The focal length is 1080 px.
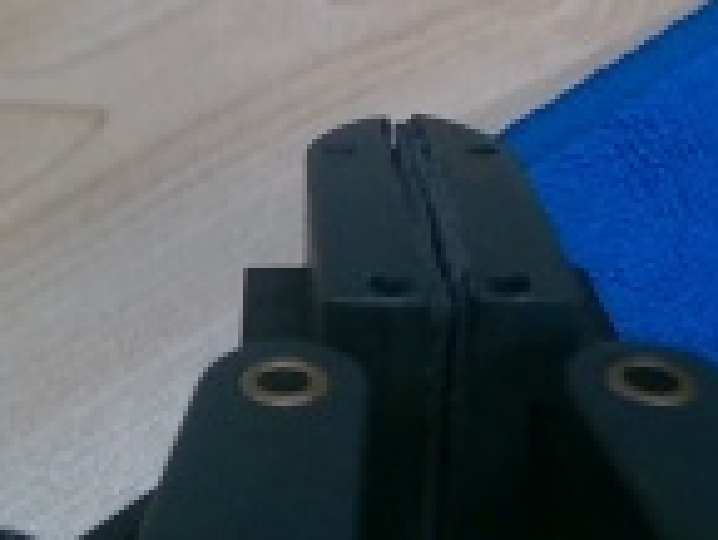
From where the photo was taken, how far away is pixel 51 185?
5.42 inches

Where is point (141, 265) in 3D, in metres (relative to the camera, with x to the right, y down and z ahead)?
(-0.028, -0.001, 0.135)

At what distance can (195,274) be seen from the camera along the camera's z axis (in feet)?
0.445

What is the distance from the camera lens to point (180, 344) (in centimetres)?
13.2

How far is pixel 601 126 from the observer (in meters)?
0.147

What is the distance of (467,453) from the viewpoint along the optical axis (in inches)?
3.29

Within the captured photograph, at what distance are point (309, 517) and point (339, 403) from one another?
0.46 inches

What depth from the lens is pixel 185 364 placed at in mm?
131

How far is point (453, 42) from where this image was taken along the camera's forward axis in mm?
154

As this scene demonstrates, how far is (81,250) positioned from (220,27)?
1.53 inches

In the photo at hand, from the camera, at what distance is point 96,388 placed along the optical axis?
128 mm

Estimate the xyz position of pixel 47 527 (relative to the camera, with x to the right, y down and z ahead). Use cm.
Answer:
(-3.5, 2.9, 12.2)

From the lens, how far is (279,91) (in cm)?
14.7

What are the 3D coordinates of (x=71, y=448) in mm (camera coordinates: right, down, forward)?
(-34, 21, 126)
